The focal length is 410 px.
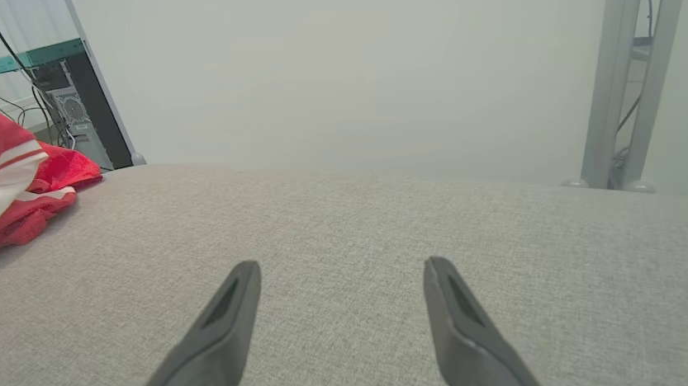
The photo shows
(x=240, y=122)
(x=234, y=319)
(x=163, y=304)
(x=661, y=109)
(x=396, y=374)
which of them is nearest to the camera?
(x=234, y=319)

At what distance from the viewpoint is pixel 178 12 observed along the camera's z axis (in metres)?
0.717

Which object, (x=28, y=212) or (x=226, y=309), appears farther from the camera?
(x=28, y=212)

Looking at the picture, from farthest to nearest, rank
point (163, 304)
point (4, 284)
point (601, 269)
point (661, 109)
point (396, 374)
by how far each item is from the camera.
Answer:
point (661, 109) > point (4, 284) > point (163, 304) > point (601, 269) > point (396, 374)

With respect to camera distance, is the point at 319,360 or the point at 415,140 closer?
the point at 319,360

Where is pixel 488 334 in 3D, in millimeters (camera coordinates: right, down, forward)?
(28, 28, 77)

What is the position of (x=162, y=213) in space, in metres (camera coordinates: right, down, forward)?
(-0.149, 0.017, 0.328)

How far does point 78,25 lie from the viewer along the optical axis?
0.849 meters

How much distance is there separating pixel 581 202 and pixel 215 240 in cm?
22.9

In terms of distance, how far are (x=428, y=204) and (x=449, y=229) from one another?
38mm

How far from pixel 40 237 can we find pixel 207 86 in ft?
1.605

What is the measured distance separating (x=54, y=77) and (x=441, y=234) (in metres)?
1.454

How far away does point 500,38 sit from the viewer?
502mm

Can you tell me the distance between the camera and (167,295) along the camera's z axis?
0.214 metres

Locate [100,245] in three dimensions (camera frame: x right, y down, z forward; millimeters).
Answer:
(-178, 38, 289)

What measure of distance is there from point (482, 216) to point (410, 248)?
5.5 cm

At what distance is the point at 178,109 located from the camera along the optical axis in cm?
82.0

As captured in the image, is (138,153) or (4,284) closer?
(4,284)

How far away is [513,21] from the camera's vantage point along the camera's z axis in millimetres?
489

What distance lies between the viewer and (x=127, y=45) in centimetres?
81.0

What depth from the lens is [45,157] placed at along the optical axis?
347 millimetres

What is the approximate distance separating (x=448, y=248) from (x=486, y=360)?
5.72 inches

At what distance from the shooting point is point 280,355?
0.162 m
